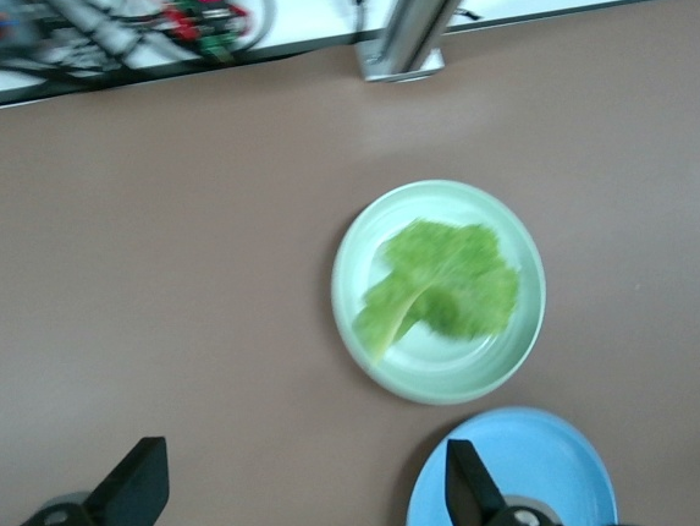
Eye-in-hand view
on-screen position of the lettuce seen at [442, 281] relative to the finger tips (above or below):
above
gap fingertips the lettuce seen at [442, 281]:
292mm
